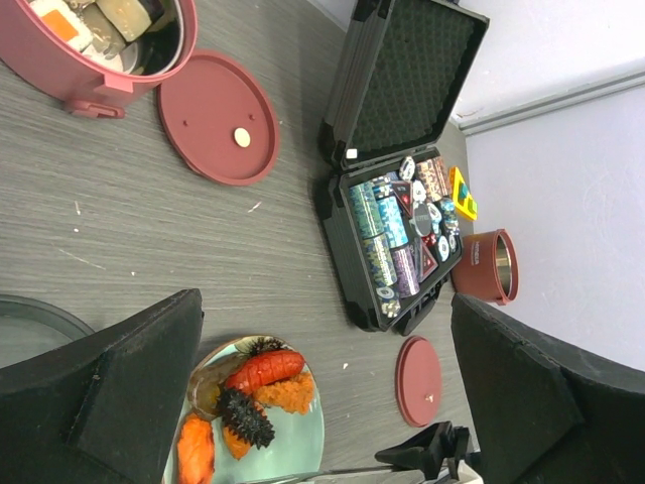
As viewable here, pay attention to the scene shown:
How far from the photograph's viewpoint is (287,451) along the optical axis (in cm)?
46.0

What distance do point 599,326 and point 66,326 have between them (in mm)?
913

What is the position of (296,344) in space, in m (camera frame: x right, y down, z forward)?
(-0.030, 0.119, 0.508)

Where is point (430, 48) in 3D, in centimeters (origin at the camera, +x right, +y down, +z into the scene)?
(15.3, -27.3, 61.2)

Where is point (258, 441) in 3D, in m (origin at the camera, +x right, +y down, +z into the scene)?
(-0.057, 0.177, 0.387)

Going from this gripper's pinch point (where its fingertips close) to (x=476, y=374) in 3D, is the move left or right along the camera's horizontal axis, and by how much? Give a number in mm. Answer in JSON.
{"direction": "right", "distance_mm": 42}

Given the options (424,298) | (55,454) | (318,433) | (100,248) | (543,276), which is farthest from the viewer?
(543,276)

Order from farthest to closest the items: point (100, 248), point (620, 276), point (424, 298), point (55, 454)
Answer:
point (620, 276), point (424, 298), point (100, 248), point (55, 454)

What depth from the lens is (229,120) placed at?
1.541 feet

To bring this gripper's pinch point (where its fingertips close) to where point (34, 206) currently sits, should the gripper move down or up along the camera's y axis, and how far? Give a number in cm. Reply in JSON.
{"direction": "up", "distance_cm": 4.5}

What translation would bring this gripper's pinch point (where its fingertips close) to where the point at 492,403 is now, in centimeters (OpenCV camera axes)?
(4.2, 2.2, -4.0)

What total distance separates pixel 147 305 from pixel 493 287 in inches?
25.46

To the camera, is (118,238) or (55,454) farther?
(118,238)

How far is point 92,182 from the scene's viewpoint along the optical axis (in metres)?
0.35

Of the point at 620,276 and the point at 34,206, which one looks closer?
the point at 34,206

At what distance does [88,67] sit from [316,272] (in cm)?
33.7

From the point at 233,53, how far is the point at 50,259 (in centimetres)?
30.2

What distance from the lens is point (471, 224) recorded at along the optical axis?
1.02 metres

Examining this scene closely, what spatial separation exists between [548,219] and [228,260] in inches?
30.24

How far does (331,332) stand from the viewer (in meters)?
0.56

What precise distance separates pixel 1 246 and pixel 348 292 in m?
0.38

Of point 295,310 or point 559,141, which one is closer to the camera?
point 295,310

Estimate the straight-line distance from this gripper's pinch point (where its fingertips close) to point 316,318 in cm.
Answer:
40.0

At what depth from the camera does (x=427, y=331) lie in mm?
759

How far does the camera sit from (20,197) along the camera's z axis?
313 millimetres

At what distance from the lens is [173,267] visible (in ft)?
1.31

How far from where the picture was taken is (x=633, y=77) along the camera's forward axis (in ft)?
2.82
